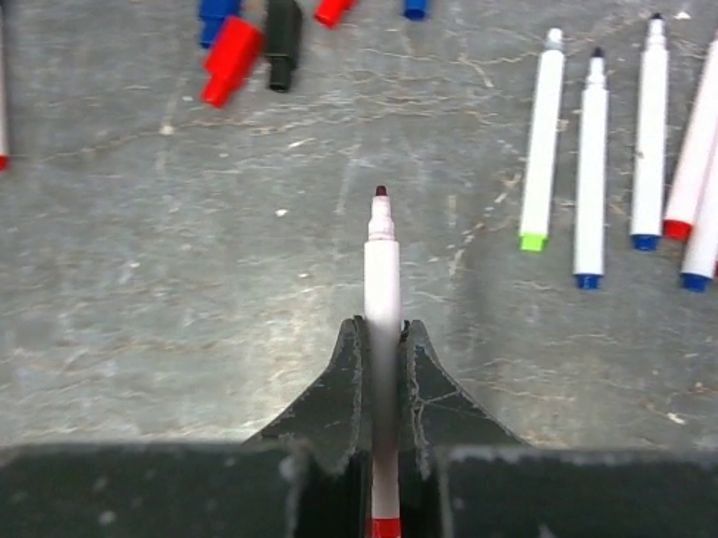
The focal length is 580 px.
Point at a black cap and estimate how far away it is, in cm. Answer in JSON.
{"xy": [283, 14], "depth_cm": 21.6}
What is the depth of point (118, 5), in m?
0.24
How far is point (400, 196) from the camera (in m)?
0.22
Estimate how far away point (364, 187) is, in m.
0.22
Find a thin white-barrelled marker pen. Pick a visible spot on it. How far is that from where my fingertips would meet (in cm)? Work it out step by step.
Where the fingertips would meet: at (389, 339), depth ≈ 14.9 cm
Thin white-barrelled marker pen: at (653, 74), depth ≈ 20.0 cm
Forward = object depth - fingertip depth = 20.0 - 14.9 = 5.1 cm
Right of the fingertips ≈ 9.2 cm
Down from the fingertips ≈ -8.7 cm
Distance = sqrt(forward^2 + right^2 + down^2) = sqrt(5.1^2 + 9.2^2 + (-8.7)^2) = 13.7 cm
